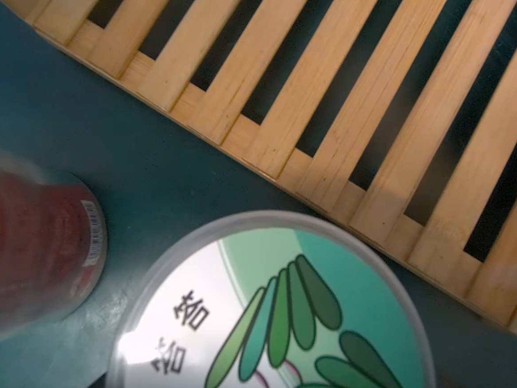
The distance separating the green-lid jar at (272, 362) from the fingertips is 0.030 m.
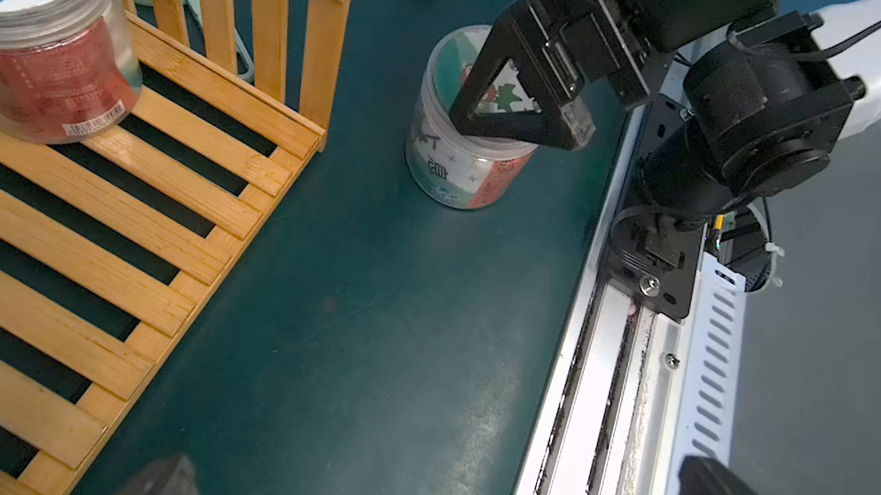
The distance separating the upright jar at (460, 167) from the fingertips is 0.221 m.
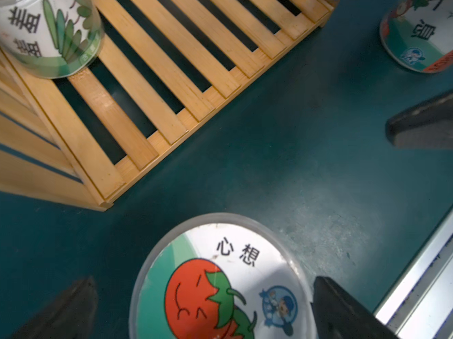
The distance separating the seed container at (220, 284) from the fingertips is 0.007 m.
